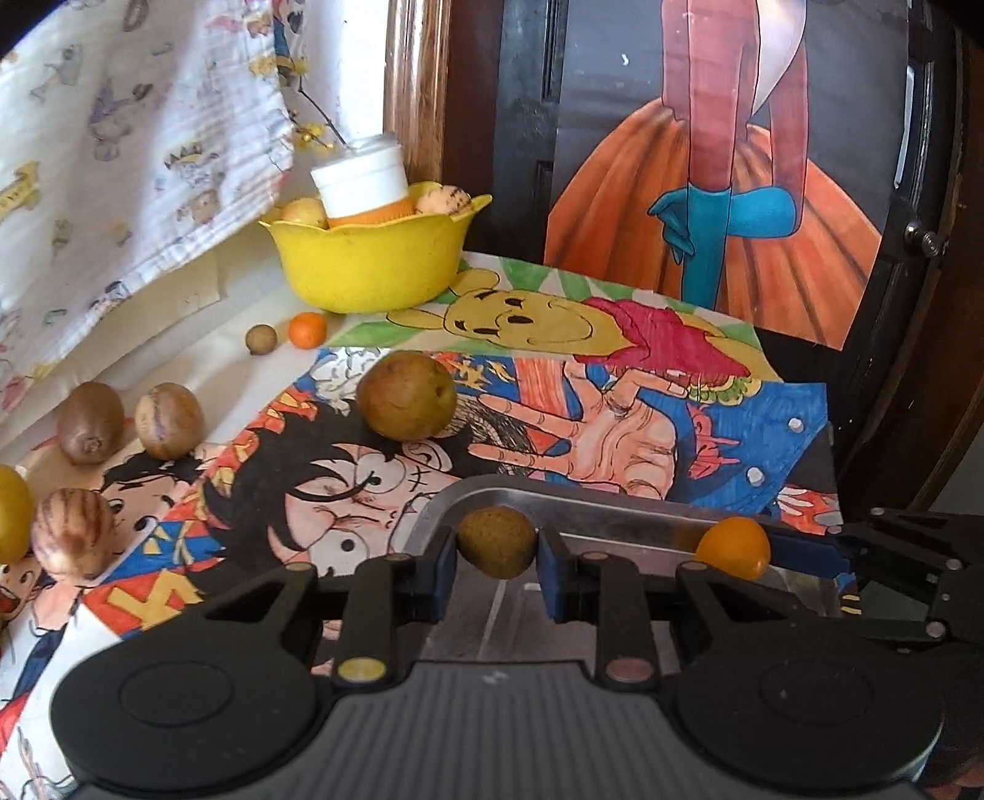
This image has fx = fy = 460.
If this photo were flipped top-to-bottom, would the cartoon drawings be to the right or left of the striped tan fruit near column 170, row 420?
Right
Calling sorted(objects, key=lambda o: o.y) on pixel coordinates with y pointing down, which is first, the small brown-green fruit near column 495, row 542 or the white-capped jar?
The white-capped jar
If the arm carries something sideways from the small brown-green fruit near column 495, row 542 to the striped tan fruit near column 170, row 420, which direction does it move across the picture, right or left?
Left
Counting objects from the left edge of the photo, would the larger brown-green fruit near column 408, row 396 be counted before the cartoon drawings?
Yes
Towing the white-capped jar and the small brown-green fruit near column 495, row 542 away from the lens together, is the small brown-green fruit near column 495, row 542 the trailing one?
Yes
